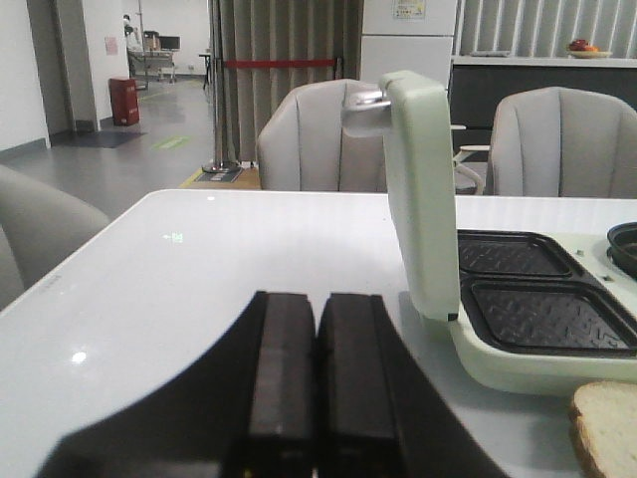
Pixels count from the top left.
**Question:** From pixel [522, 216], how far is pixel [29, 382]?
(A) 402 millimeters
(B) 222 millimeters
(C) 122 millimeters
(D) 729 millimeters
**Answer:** D

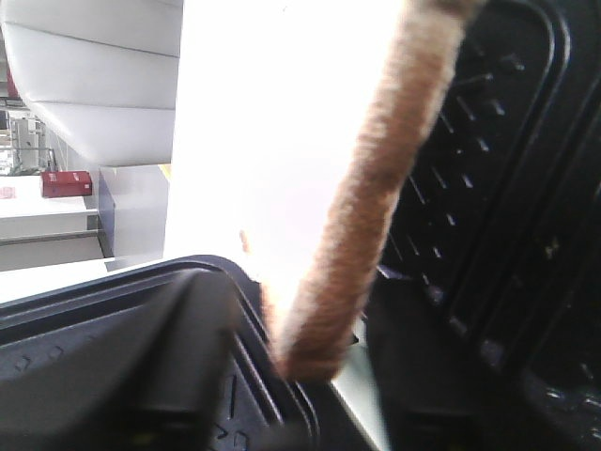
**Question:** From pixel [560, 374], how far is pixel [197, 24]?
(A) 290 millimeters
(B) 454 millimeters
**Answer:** B

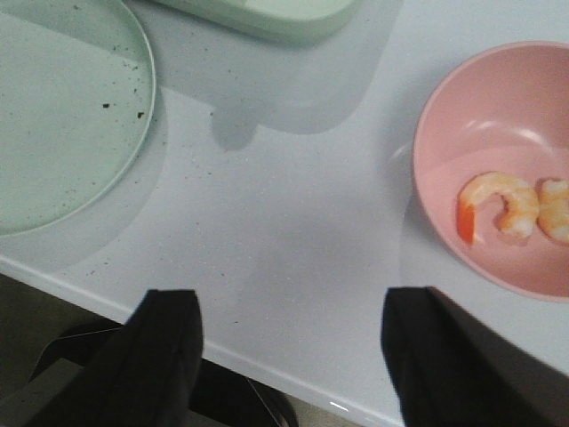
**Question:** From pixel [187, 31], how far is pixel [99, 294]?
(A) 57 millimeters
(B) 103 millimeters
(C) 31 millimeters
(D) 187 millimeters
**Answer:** D

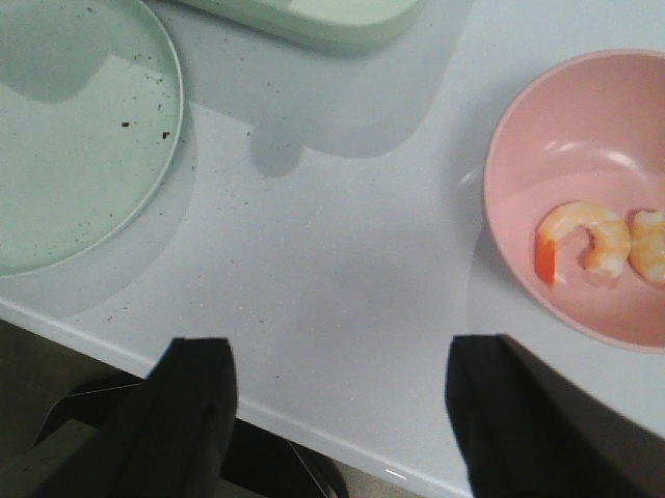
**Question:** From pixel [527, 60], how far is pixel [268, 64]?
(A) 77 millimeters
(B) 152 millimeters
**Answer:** B

